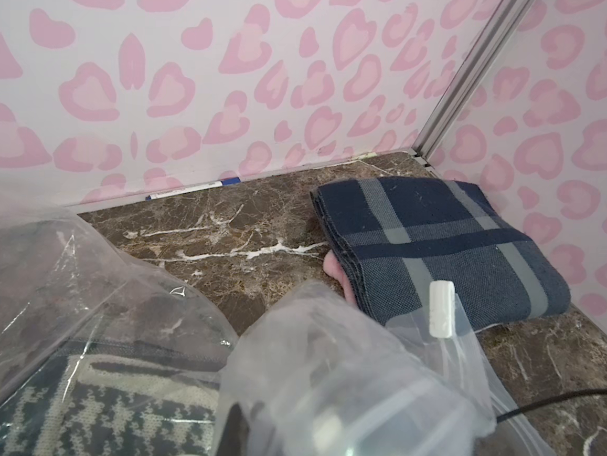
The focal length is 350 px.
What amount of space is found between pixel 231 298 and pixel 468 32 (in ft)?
1.887

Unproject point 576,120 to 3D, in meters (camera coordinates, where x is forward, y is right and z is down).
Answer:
(0.622, 0.418, -0.159)

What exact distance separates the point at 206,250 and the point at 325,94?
0.951 feet

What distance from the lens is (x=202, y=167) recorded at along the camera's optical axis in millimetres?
497

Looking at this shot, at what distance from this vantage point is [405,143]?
77.6cm

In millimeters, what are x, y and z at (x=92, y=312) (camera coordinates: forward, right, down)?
(322, -211, 78)

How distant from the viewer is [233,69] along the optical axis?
42.3 cm

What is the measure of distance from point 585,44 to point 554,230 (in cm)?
27.3

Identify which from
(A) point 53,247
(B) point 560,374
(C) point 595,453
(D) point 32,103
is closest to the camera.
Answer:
(D) point 32,103

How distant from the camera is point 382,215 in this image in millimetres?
464

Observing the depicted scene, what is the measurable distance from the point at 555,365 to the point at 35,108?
65.9 centimetres

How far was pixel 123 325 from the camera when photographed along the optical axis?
1.067 ft

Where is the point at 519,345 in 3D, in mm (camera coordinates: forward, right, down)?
(490, 264, 138)

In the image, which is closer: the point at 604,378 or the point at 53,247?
the point at 53,247

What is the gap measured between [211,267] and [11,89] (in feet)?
0.855

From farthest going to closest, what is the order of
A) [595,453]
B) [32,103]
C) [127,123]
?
1. [595,453]
2. [127,123]
3. [32,103]

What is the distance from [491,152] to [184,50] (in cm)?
59.7

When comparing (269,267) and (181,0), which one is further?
(269,267)

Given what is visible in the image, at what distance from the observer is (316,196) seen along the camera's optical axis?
0.481 meters

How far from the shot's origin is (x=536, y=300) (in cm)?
46.0

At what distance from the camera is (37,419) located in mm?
254

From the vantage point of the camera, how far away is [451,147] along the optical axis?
0.777 metres

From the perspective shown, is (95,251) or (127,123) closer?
(95,251)
